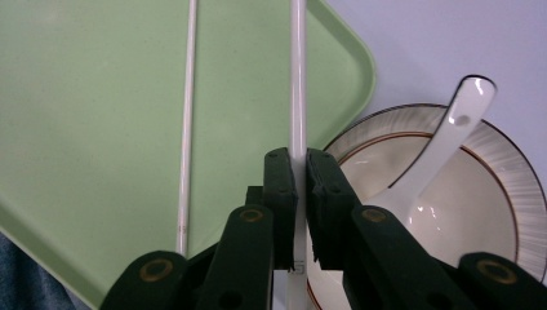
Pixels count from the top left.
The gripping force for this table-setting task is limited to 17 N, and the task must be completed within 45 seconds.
<question>I'd like to know the distance between the point at 161,203 and the spoon at 437,155.</question>
<answer>17.9 cm</answer>
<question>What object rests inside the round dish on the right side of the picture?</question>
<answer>A white spoon</answer>
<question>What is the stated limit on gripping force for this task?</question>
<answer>The gripping force is limited to 17 N.</answer>
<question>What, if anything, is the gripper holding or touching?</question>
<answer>The gripper is holding a thin white stick resembling a chopstick between its dark fingers.</answer>
<question>Which has more distance from the camera: the point at 546,202 or the chopstick at 297,78?</question>
<answer>The point at 546,202</answer>
<question>What's the distance from my viewpoint to the point at 475,43?</question>
<answer>21.4 cm</answer>
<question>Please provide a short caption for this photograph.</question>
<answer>Gripper at work above tableware</answer>
<question>Who's farther from the camera here, the spoon at 437,155 or the point at 161,203?</question>
<answer>The point at 161,203</answer>
